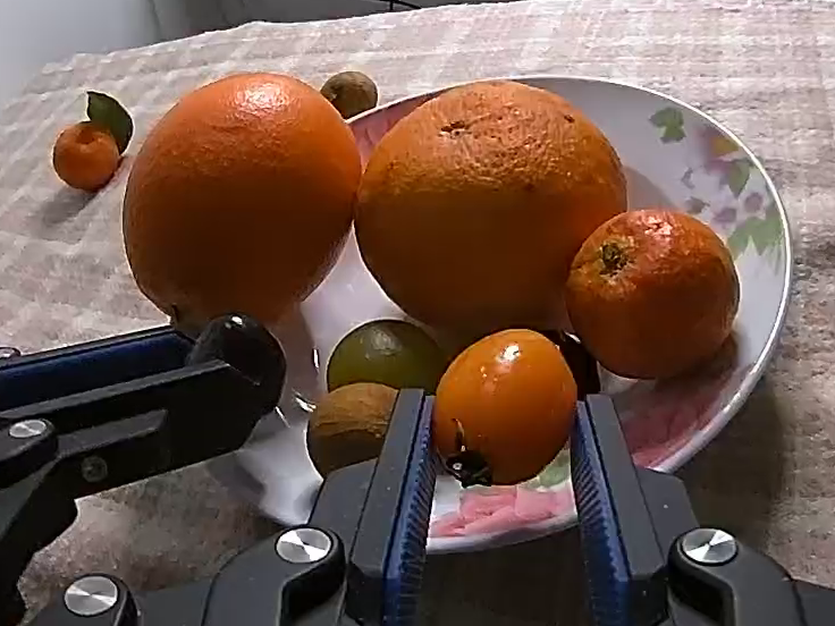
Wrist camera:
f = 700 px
If this camera image were flipped horizontally once, which side of the smooth round orange at (242, 188) would the tangerine at (481, 193) be on: left or right?
left
Which of the smooth round orange at (242, 188) or the tangerine at (481, 193) does not have the other one to its right, from the camera's view?
the tangerine
To stretch a string straight from the camera to one object, which needs the longer string, the small orange fruit at (506, 392) or the smooth round orange at (242, 188)?
the smooth round orange
In a horizontally flipped, selfie-style version of this photo, is the plate at (676, 152) on the right or left?
left
